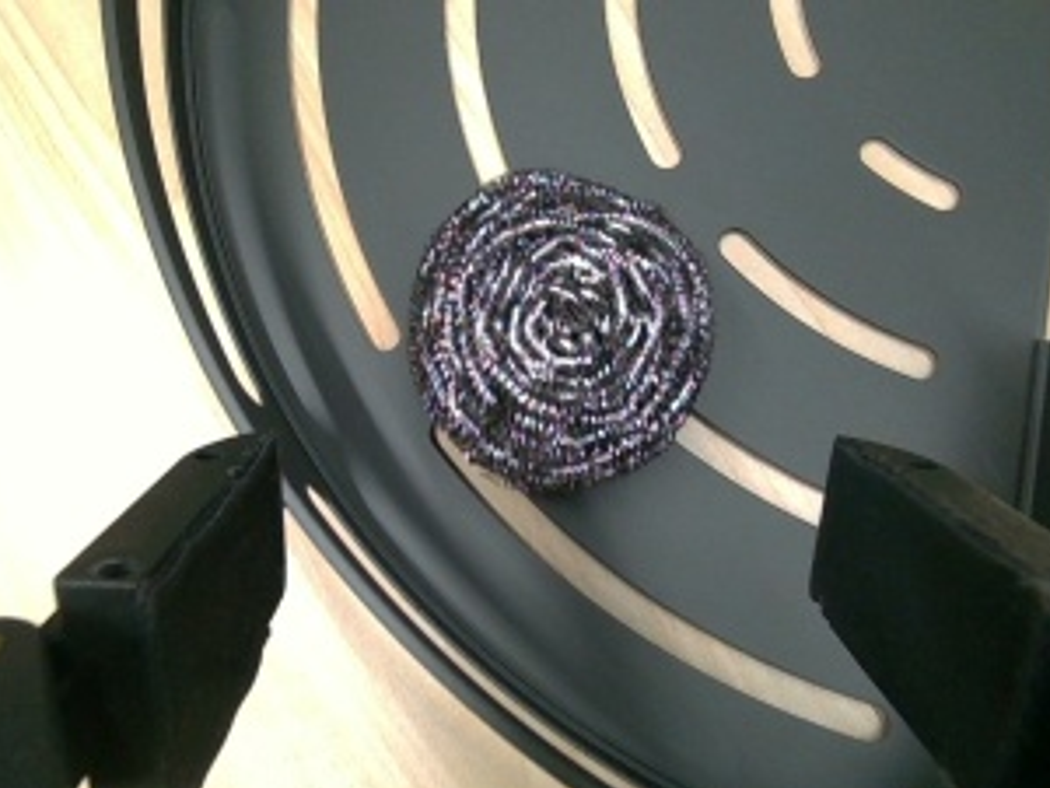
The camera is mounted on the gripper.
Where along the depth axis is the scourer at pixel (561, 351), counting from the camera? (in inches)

around 5.6 in

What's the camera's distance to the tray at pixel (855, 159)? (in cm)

around 18.1 cm

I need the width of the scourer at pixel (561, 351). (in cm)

around 5.8 cm

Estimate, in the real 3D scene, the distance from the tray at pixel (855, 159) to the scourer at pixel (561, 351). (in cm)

around 9.8 cm

